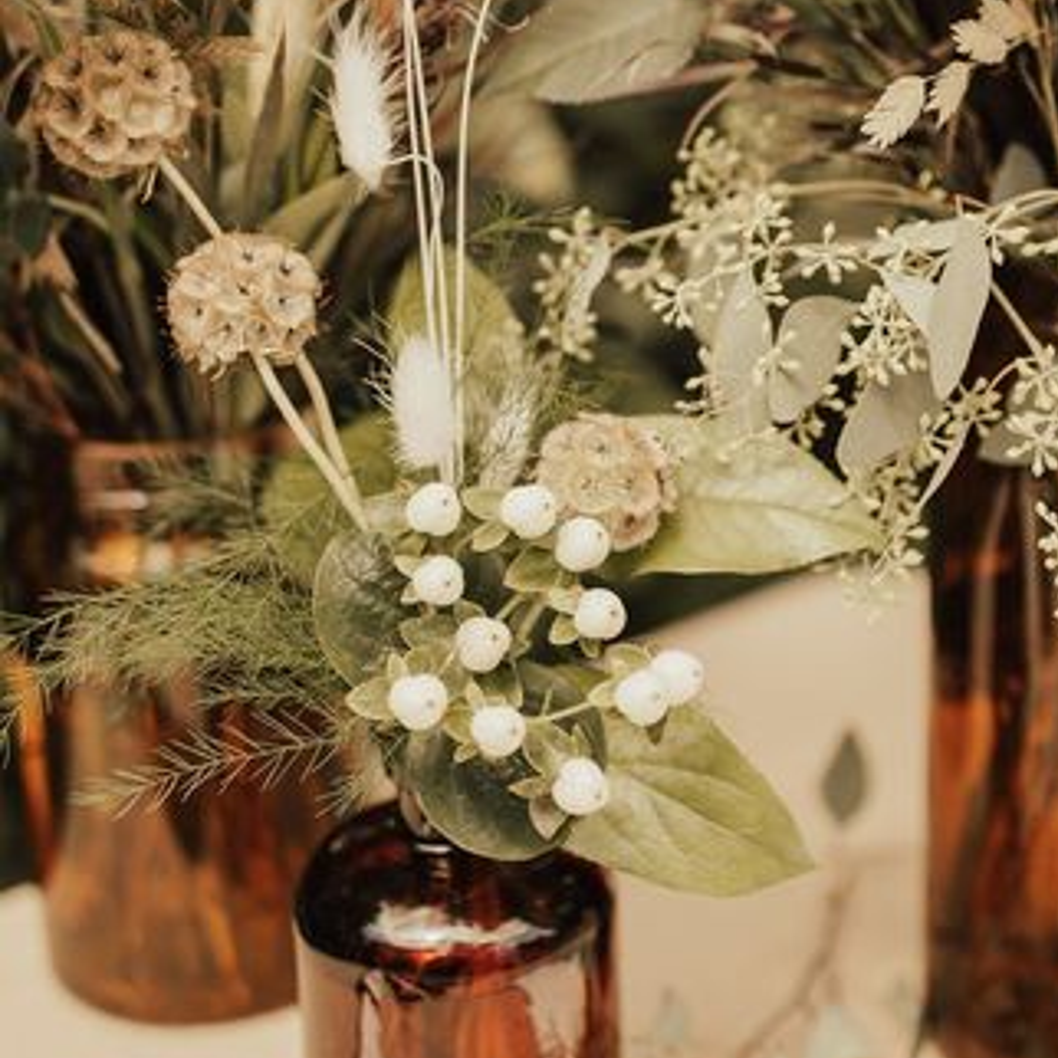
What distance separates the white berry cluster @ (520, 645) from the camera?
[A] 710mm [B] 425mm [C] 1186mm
A
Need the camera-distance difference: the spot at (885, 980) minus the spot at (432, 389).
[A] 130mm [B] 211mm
B
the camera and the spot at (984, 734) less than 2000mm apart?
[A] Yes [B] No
A
